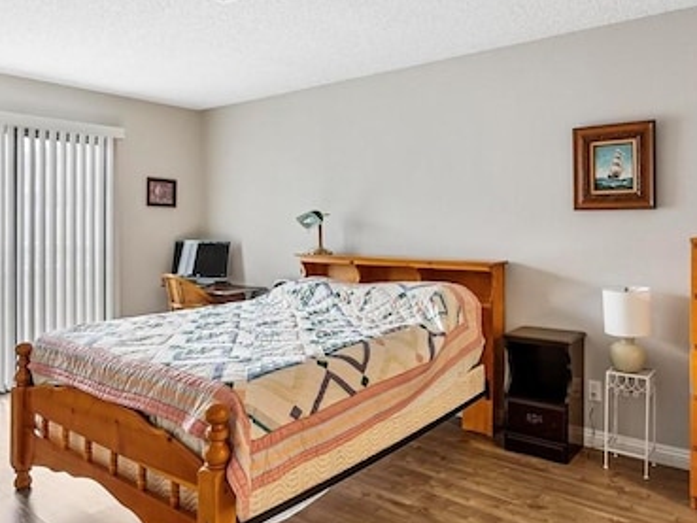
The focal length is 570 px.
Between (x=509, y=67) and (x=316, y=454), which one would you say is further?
(x=509, y=67)

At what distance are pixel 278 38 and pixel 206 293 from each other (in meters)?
2.23

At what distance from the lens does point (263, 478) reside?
2.11 metres

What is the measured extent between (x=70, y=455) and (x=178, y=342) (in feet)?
2.27

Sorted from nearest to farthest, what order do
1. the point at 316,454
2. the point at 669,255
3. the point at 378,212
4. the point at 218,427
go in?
the point at 218,427 < the point at 316,454 < the point at 669,255 < the point at 378,212

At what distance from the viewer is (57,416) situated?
2720 mm

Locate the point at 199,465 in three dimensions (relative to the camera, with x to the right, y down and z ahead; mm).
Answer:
(-535, 722, 2072)

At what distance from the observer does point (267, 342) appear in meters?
2.92

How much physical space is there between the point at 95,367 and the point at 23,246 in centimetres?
248

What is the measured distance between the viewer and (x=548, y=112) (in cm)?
365

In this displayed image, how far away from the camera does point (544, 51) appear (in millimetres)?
3643

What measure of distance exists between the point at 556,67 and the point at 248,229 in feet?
10.3

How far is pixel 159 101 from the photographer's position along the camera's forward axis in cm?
533

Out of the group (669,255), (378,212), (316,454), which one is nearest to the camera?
(316,454)

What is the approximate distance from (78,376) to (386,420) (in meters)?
1.46

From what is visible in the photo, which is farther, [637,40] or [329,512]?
[637,40]

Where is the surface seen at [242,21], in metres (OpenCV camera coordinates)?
(-0.62, -1.41, 3.24)

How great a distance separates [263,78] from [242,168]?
1166 millimetres

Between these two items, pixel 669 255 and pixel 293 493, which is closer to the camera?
pixel 293 493

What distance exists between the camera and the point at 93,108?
490 centimetres

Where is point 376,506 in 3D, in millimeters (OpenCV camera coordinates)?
(131, 1172, 2837)

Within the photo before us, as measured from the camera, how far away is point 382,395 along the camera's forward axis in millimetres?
2778

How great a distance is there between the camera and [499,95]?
12.6 feet
